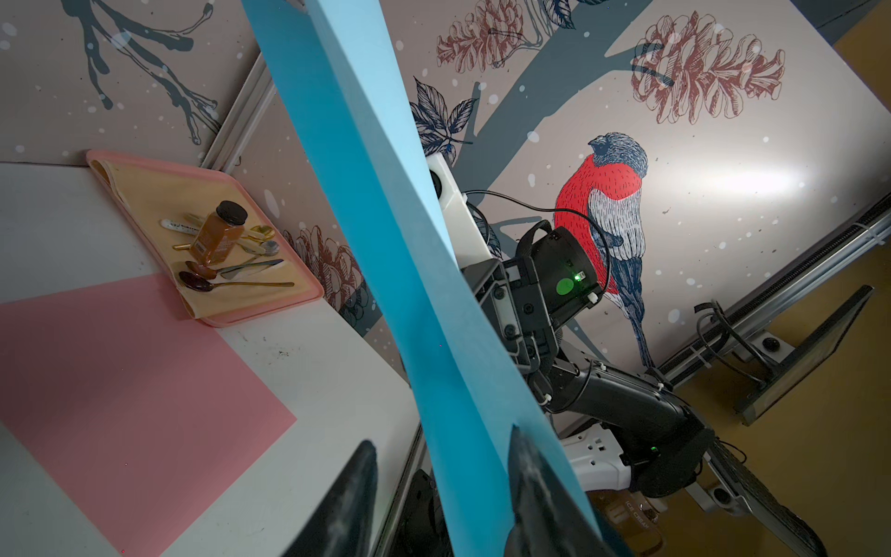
Q1. When the jar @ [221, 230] is dragged toward the photo's centre, which side of it leads, right or left?
A1. right

Q2. Gust hitting the jar on its centre-facing side: would it move right or left in the photo?
A2. left

